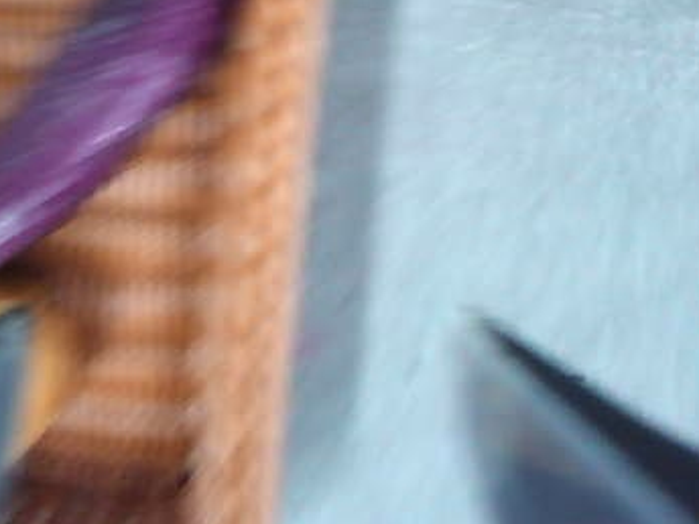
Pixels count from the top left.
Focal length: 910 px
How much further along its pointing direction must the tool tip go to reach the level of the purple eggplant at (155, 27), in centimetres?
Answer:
13.5 centimetres
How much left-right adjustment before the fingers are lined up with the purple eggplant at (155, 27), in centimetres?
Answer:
2.8 centimetres to the left
